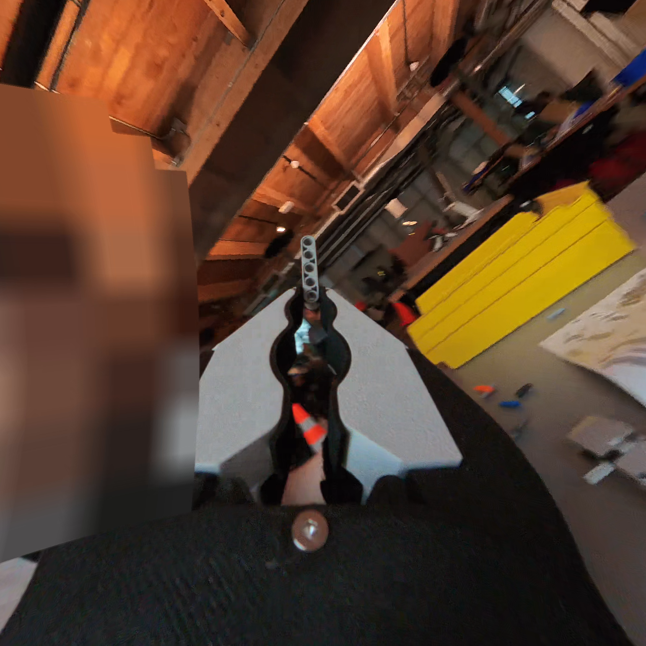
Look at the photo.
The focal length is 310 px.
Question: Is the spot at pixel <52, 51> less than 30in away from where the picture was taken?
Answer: Nope

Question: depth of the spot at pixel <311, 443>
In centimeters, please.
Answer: Around 161.5cm

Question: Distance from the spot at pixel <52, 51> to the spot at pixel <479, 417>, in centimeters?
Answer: Around 304.3cm

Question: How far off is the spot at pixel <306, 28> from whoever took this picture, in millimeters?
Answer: Around 2508mm

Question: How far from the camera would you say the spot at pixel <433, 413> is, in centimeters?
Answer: Around 7.6cm

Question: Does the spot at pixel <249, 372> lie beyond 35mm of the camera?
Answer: Yep

